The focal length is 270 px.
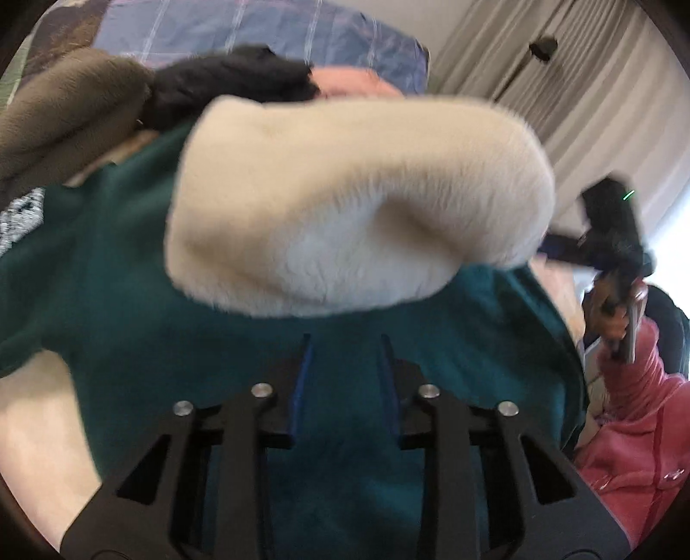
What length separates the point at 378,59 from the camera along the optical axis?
0.91 meters

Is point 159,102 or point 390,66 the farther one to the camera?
point 390,66

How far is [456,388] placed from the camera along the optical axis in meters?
0.16

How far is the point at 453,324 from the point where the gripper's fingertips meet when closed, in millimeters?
103

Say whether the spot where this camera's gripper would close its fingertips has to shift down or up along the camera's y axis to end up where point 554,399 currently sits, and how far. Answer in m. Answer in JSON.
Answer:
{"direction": "down", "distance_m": 0.066}

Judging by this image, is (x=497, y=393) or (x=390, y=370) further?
(x=497, y=393)

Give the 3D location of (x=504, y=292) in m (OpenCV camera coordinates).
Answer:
(0.150, 0.016, 0.212)

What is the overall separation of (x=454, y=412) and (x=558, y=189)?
1.45 m

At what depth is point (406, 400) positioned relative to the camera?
7.5 centimetres

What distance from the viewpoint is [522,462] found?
1.66 inches

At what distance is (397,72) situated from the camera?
978 mm

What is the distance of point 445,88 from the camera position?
126.0 centimetres

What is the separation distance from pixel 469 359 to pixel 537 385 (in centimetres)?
7.2

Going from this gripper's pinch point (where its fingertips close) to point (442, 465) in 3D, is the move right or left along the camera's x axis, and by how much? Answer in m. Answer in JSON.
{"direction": "right", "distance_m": 0.024}

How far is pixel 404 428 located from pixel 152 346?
5.31 inches

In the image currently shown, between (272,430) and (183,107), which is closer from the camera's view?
(272,430)

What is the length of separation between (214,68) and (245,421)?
32.7 centimetres

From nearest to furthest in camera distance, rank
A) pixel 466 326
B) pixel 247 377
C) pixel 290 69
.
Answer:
pixel 247 377
pixel 466 326
pixel 290 69

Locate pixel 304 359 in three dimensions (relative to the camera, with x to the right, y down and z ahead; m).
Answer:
(-0.015, 0.031, 0.094)

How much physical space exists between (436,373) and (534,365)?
0.327ft

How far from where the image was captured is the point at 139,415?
3.62 inches

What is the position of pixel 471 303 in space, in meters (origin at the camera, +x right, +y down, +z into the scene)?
(0.106, 0.023, 0.200)

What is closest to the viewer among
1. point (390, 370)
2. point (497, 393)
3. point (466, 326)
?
point (390, 370)

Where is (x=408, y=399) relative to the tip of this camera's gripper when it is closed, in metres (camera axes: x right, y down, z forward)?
(0.021, 0.004, -0.055)

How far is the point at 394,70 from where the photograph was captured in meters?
0.97

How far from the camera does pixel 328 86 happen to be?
1.113 feet

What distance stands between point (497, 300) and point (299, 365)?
7.64 inches
